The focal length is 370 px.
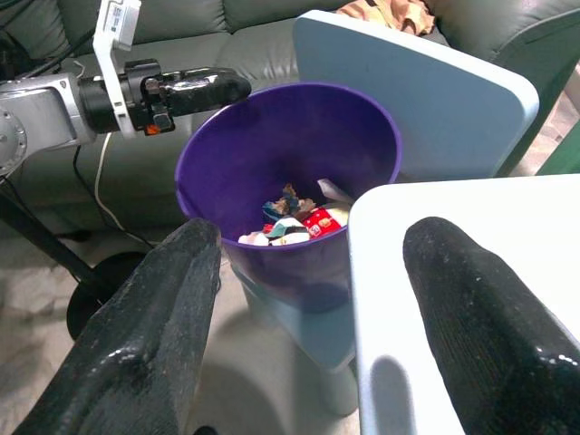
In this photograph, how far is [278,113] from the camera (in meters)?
0.55

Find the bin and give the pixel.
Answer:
[290,136]

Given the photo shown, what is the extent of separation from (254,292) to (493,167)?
0.45 metres

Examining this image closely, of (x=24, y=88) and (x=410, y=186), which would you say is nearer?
(x=410, y=186)

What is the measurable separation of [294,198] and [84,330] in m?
0.56

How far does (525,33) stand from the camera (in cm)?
61.3

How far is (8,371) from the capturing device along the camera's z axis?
0.96 meters

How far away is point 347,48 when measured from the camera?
516 mm

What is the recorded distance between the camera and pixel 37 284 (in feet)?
3.67

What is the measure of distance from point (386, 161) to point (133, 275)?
1.395ft

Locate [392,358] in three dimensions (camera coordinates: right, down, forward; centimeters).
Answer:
(4.1, 5.9, 14.5)

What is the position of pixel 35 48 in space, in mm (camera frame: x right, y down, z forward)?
(-800, -510, 1149)

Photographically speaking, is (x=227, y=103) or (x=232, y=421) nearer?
(x=227, y=103)

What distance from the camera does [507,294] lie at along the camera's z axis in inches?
2.52

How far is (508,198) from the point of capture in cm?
19.5

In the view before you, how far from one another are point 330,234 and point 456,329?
0.928ft

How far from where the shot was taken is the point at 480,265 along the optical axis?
0.07m

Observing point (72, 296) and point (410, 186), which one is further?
point (72, 296)
